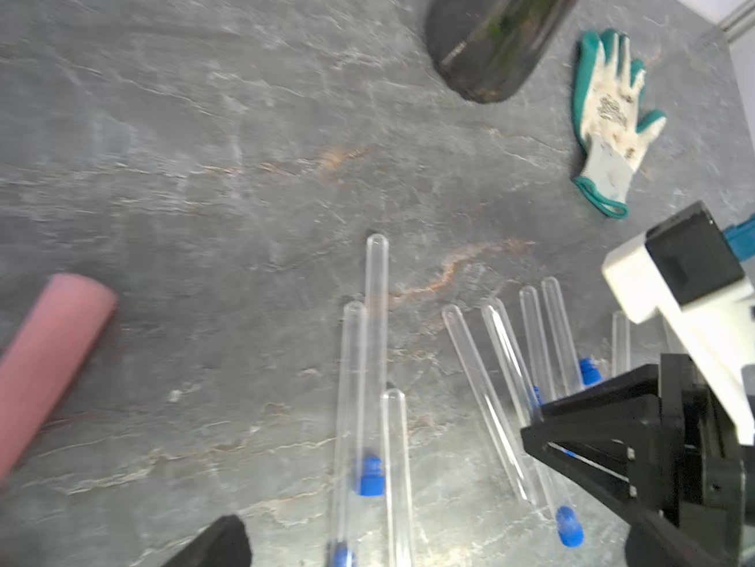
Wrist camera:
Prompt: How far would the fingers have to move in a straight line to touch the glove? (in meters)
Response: Approx. 0.439 meters.

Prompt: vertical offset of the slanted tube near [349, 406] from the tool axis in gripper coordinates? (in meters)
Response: Down: 0.069 meters.

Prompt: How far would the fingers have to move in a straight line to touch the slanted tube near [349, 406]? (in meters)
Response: Approx. 0.159 meters.

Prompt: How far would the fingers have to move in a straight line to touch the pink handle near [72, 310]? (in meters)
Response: Approx. 0.192 meters.

